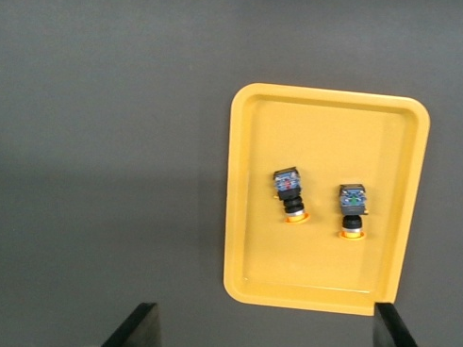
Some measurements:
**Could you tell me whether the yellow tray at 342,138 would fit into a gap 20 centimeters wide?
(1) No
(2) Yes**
(1) No

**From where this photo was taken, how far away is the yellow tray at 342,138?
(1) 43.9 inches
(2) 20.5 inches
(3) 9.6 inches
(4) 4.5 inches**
(2) 20.5 inches

